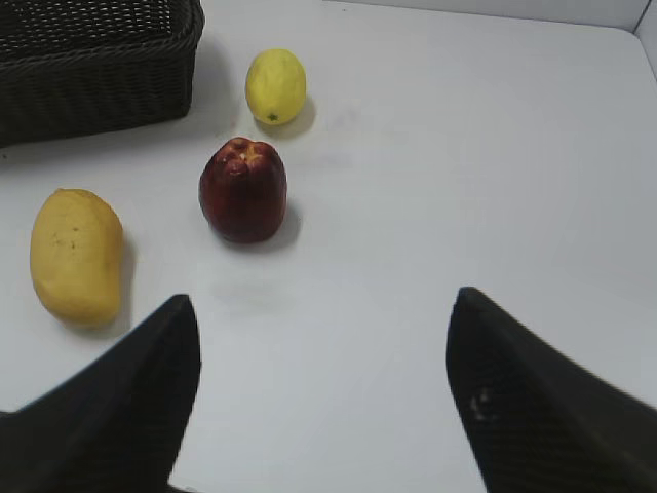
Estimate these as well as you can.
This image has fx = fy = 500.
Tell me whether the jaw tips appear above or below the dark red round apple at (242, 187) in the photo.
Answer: The jaw tips appear below the dark red round apple at (242, 187) in the photo.
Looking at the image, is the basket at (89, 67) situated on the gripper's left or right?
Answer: Looks like left.
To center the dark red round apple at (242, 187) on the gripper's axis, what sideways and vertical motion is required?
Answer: You'd move 5.6 cm left and 5.1 cm down.
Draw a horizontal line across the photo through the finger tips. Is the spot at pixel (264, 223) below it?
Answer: No.
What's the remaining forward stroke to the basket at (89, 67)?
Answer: Close to 32.5 cm.
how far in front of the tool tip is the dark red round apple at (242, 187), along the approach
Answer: About 24.7 cm along the axis.
